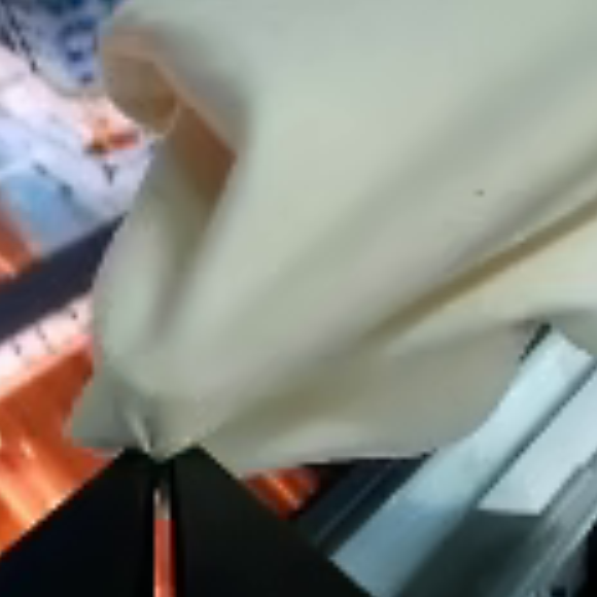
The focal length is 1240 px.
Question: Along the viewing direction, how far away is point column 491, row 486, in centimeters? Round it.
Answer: 75 cm

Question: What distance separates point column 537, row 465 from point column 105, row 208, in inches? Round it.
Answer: 13 in

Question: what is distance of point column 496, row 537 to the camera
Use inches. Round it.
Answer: 29 in

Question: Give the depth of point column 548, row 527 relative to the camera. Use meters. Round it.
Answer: 0.77 m

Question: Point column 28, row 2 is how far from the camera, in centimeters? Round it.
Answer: 68 cm

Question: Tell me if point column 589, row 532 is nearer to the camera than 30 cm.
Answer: no

